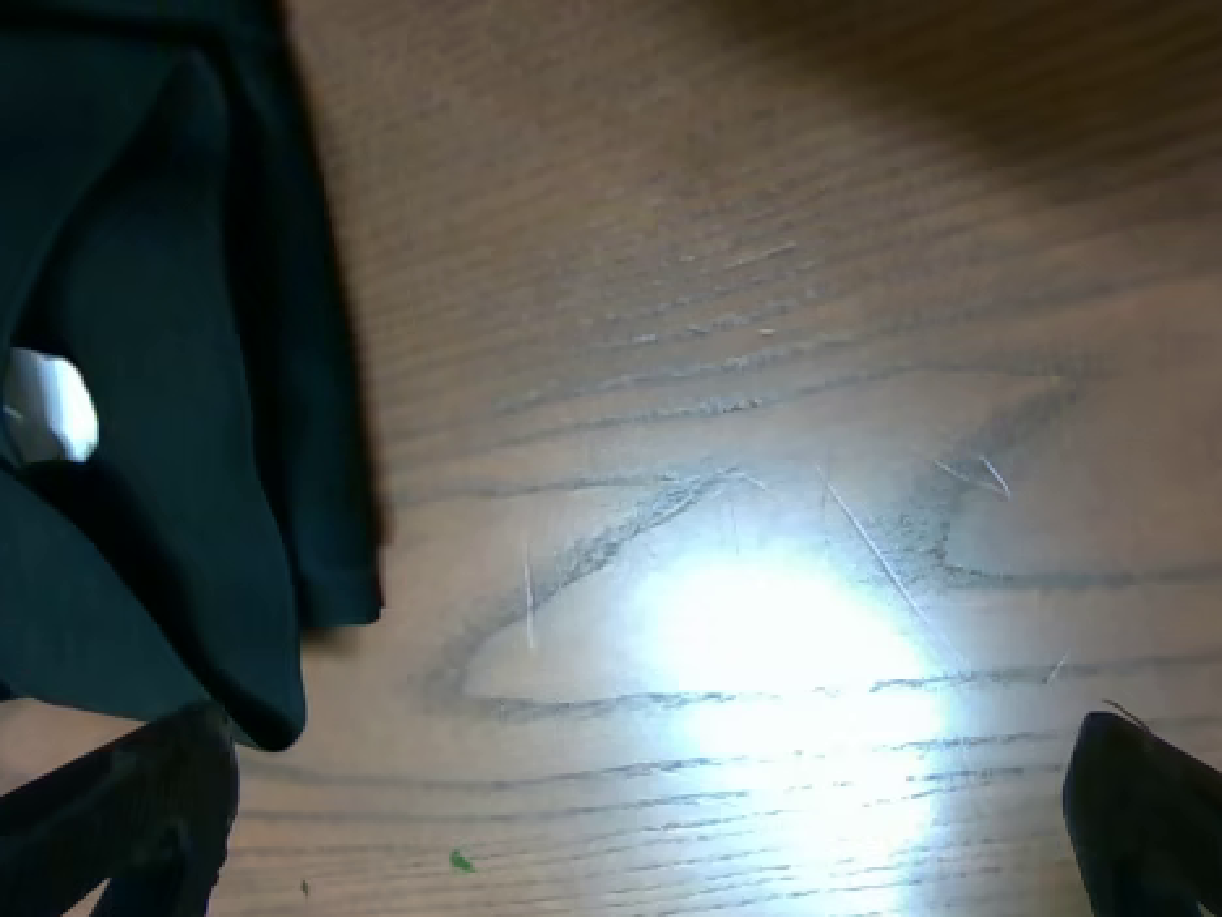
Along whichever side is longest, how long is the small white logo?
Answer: around 2.7 centimeters
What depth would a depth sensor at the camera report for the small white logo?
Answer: around 19.8 centimeters
